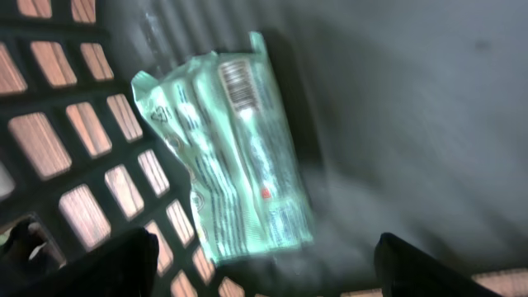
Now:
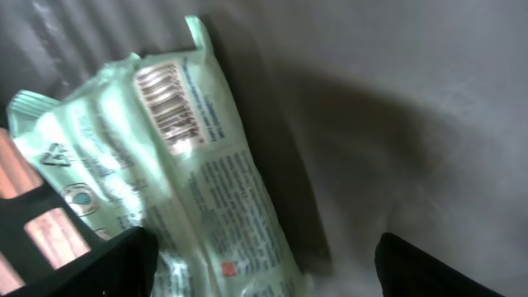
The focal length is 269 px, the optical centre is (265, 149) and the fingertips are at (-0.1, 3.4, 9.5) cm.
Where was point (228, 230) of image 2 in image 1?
[268, 167]
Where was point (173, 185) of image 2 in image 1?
[235, 137]
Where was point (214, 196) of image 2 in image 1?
[262, 145]
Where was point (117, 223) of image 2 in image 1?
[194, 160]
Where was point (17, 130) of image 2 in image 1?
[136, 97]
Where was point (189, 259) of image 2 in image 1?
[239, 187]
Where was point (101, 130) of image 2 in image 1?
[193, 99]
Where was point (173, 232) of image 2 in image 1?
[231, 168]
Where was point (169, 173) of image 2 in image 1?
[233, 129]
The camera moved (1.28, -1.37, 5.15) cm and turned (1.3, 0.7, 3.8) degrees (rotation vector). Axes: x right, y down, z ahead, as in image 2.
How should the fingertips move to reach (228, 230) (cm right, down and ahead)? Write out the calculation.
In image 1: (268, 167)
Lens distortion: small
Without the rotation = (268, 167) rotated by (-1.3, -0.7, -3.8) degrees = (266, 173)
Shift in y = 173 − 230 = -57 px
Pixels from centre = 173 − 149 = 24 px
Depth = (focal length × move down − pixels from centre × move ahead) ÷ shift = (269 × (-1.37) − 24 × 5.15) ÷ (-57) = (-368.53 − 123.6) ÷ (-57) = -492.13 ÷ (-57) = 8.6 cm
Right of the camera = (x − centre x) × depth ÷ focal length = (228 − 265) × 8.6 ÷ 269 = -1.2 cm
Down from the camera = (y − centre y) × depth ÷ focal length = (230 − 149) × 8.6 ÷ 269 = 2.6 cm
Offset = (right, down, depth) − fingertips = (-1.2, 2.6, 8.6) − (-0.1, 3.4, 9.5) = (-1.1, -0.8, -0.9) cm
Between the fingers? maybe
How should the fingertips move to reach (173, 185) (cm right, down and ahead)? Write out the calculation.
In image 1: (235, 137)
Lens distortion: small
Without the rotation = (235, 137) rotated by (-1.3, -0.7, -3.8) degrees = (231, 145)
Shift in x = 231 − 173 = 58 px
Pixels from centre = 231 − 265 = -34 px
Depth = (focal length × move right − pixels from centre × move ahead) ÷ shift = (269 × 1.28 − (-34) × 5.15) ÷ 58 = (344.32 − (-175.1)) ÷ 58 = 519.42 ÷ 58 = 9.0 cm
Right of the camera = (x − centre x) × depth ÷ focal length = (173 − 265) × 9.0 ÷ 269 = -3.1 cm
Down from the camera = (y − centre y) × depth ÷ focal length = (185 − 149) × 9.0 ÷ 269 = 1.2 cm
Offset = (right, down, depth) − fingertips = (-3.1, 1.2, 9.0) − (-0.1, 3.4, 9.5) = (-3.0, -2.2, -0.5) cm
Between the fingers? no
